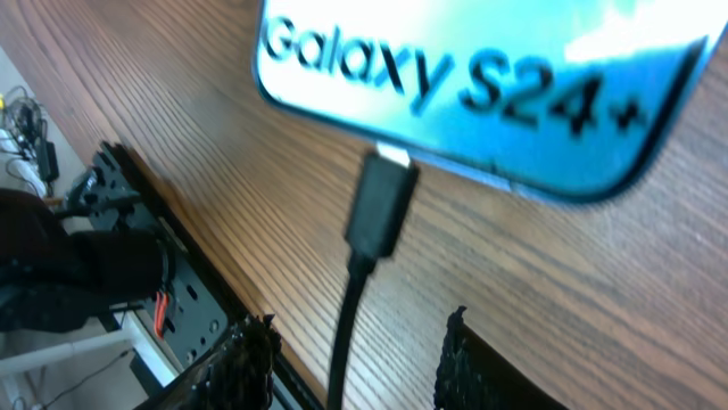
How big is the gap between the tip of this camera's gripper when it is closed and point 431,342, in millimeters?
171

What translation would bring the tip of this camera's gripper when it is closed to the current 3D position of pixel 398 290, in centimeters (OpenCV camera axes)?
(2.7, 2.7, 16.5)

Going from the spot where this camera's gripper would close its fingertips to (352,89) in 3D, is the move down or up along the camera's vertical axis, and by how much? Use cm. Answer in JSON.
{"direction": "up", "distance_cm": 5.6}

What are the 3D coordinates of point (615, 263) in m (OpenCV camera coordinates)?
(0.143, 0.034, 0.206)

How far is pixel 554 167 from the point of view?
54 millimetres

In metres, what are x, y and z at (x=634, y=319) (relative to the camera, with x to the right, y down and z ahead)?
(0.151, 0.064, 0.201)

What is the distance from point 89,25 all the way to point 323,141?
0.371 m

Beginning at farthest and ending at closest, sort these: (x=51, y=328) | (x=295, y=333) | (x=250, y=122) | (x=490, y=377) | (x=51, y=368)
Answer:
(x=51, y=368)
(x=250, y=122)
(x=295, y=333)
(x=51, y=328)
(x=490, y=377)

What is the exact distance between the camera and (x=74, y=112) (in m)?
0.445

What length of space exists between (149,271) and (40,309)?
3.12 inches

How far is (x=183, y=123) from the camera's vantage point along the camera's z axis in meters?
0.361

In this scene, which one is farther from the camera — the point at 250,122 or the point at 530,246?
the point at 250,122

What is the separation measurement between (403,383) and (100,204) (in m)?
0.290

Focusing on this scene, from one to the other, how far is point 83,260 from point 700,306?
14.68 inches

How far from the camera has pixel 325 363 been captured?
0.930 feet

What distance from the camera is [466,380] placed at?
0.247ft

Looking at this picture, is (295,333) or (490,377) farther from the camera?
(295,333)

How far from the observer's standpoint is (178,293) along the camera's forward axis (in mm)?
314

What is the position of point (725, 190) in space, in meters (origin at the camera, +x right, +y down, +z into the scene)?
(0.186, -0.006, 0.187)

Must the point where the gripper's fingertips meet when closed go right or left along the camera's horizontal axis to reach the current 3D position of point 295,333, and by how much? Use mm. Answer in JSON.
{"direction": "left", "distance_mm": 52}

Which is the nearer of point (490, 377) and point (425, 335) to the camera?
point (490, 377)

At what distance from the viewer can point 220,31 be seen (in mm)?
344

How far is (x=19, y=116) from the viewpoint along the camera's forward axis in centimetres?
215.4

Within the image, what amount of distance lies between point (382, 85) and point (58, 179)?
257.2 cm

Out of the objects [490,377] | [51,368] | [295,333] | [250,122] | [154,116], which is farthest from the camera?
[51,368]

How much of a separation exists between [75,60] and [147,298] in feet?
1.108

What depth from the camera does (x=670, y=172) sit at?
19.6 centimetres
